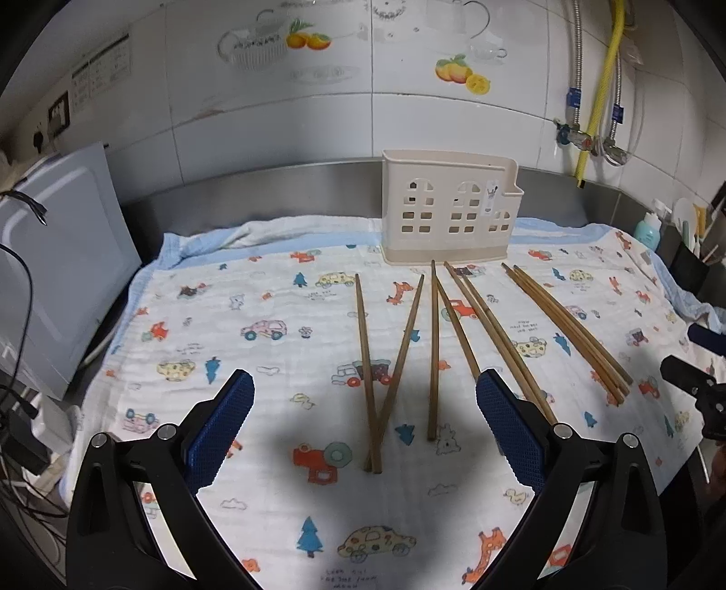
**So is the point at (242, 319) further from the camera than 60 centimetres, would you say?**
no

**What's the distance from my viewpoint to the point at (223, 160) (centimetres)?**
In camera coordinates, the point at (223, 160) has a depth of 38.0 centimetres.

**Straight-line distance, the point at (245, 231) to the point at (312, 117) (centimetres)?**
The actual distance between the point at (245, 231) and the point at (312, 117) is close to 20.8 centimetres.

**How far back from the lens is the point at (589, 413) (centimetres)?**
The range from the camera to the point at (589, 413) is 18.9 centimetres.

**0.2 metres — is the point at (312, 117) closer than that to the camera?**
no

